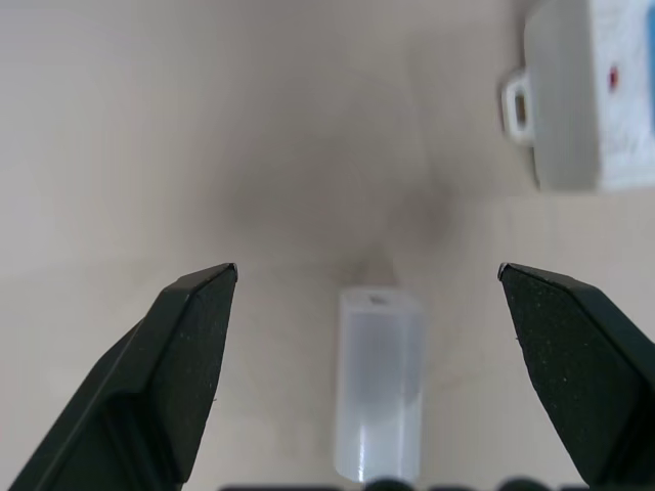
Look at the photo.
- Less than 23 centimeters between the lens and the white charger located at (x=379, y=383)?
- Yes.
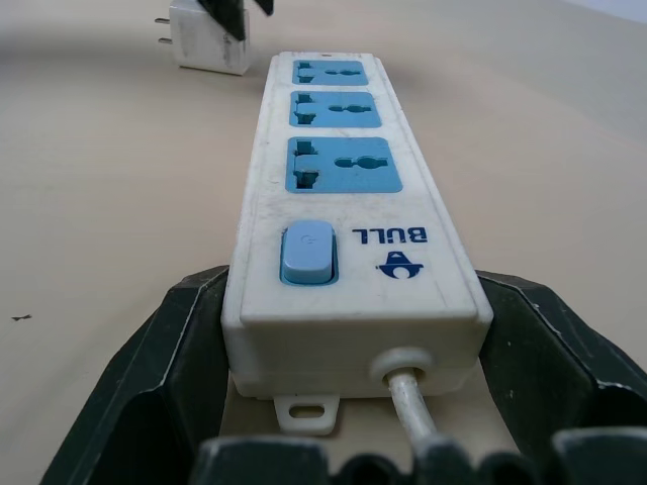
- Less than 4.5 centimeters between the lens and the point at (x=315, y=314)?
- No.
